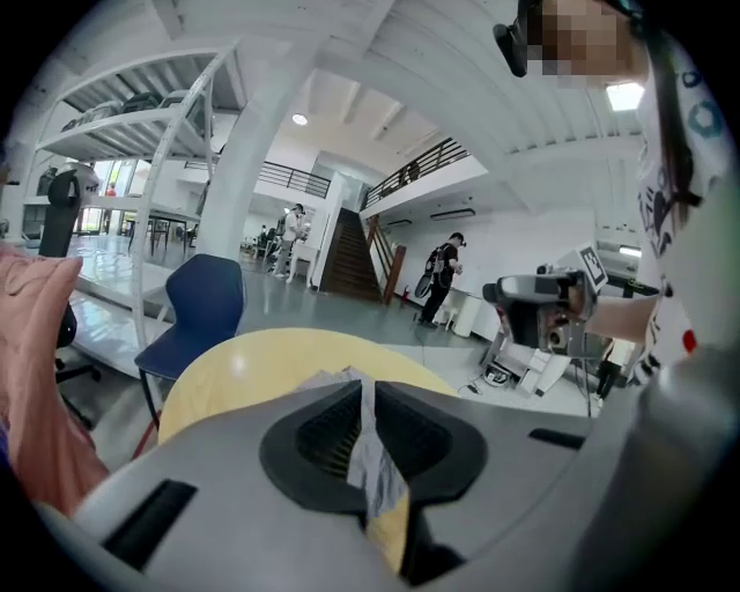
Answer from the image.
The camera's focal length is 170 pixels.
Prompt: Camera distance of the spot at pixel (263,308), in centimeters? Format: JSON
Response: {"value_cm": 168}

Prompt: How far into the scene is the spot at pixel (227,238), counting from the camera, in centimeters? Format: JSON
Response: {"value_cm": 85}

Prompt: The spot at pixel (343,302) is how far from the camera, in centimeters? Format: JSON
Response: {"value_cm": 282}

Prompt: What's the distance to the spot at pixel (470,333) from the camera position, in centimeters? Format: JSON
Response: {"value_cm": 275}

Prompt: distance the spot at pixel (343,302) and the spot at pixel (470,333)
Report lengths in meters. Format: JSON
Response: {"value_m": 2.24}

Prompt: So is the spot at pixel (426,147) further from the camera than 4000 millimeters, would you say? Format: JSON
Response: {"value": true}

